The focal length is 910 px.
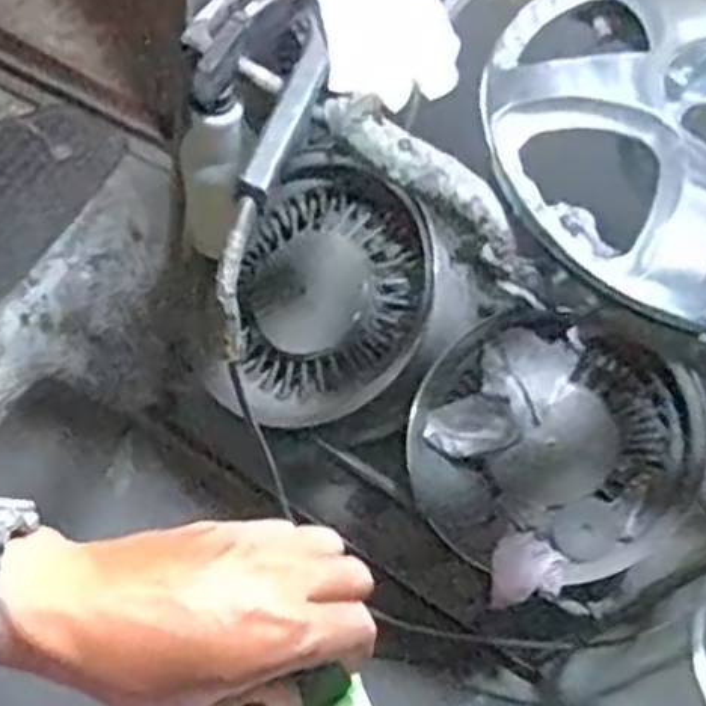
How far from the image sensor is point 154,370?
1504 mm

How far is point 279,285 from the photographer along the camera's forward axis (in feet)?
4.218

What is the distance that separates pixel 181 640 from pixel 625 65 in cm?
76.7

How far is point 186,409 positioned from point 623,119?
833 mm

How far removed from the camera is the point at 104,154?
67.48 inches

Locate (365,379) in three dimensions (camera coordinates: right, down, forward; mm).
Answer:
(10, 44, 1258)

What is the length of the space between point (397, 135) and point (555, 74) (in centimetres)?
15.2

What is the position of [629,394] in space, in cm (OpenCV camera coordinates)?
(35.4, 6.9, 129.5)

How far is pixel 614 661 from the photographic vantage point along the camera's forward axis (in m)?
1.439

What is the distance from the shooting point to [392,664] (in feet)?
4.426

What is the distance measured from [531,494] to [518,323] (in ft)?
0.746

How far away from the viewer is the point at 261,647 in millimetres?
333

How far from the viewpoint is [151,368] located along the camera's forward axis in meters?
1.504

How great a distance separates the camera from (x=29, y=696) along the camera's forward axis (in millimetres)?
1254

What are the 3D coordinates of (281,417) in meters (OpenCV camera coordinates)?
(-0.104, 0.095, 1.279)

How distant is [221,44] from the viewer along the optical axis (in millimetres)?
890
